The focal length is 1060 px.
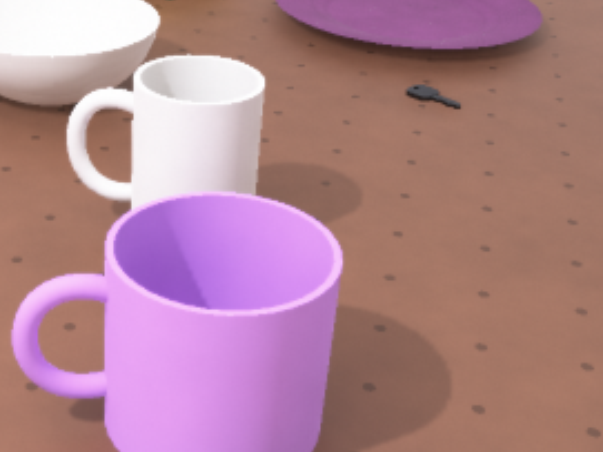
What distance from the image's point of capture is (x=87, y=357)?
0.473 metres

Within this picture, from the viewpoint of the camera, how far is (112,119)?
27.49 inches

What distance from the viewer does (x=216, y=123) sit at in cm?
50.9

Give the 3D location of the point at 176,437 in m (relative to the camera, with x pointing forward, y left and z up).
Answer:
(0.399, 0.047, -0.080)

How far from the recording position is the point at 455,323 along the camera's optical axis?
52.8 cm

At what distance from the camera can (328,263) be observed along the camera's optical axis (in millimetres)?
424

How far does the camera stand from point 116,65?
679mm

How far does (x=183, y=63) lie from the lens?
21.87 inches

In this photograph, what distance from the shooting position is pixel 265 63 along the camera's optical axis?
81.0 centimetres

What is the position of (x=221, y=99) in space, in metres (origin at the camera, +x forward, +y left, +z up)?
(0.566, 0.043, 0.068)

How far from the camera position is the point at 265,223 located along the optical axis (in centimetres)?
44.9
